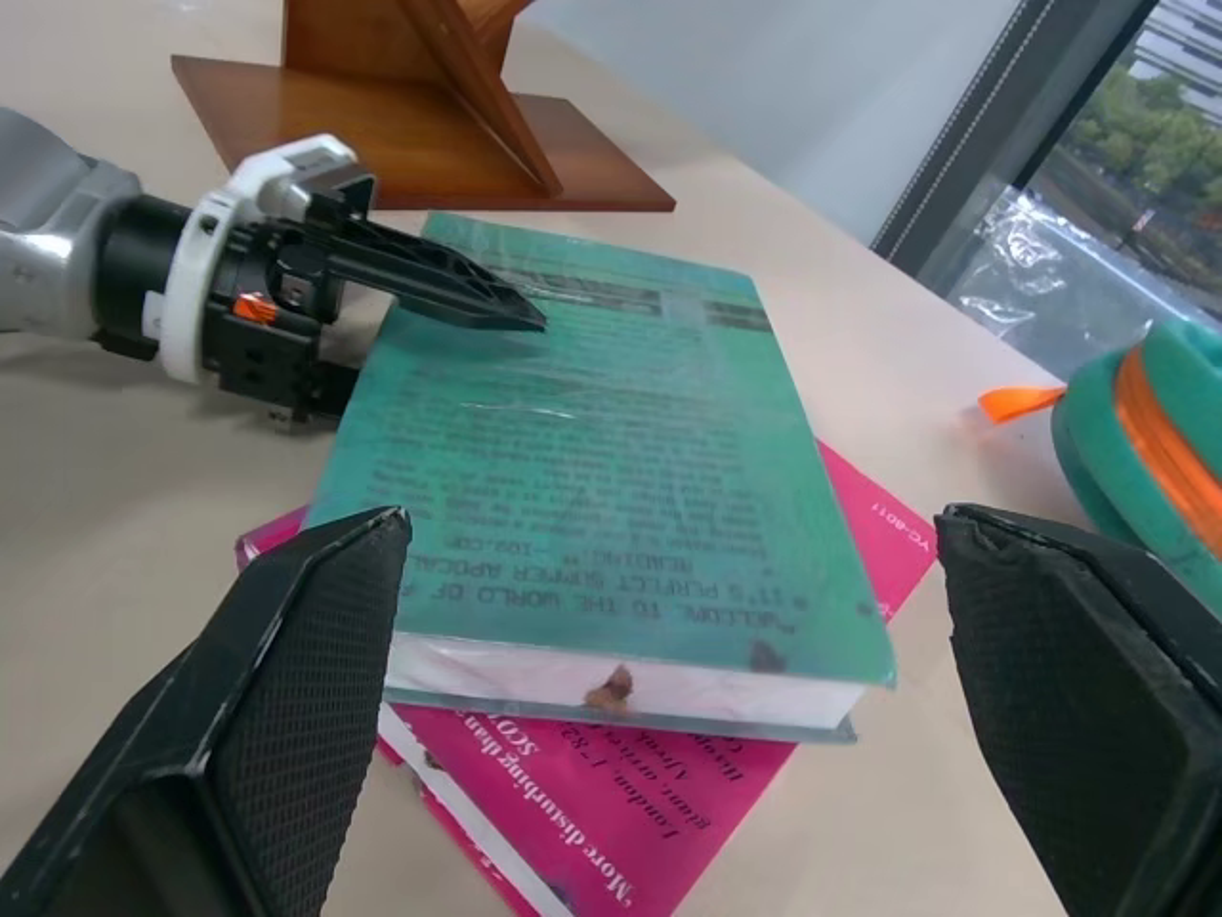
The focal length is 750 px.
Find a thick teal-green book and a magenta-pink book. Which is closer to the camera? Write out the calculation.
Thick teal-green book: at (608, 501), depth ~ 21.9 cm
Magenta-pink book: at (631, 805), depth ~ 19.3 cm
Depths: 19.3 < 21.9
Closer to the camera: magenta-pink book
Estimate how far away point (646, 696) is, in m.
0.197
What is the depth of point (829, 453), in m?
0.314
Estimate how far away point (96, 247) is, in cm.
21.9
